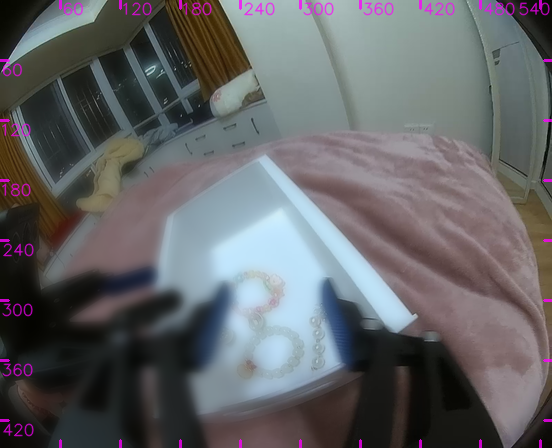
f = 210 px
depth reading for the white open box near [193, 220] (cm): 32.1
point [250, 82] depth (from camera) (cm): 116.6
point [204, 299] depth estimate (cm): 25.2
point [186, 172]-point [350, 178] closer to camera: point [350, 178]
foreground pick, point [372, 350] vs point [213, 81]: point [372, 350]
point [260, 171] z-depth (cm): 31.0
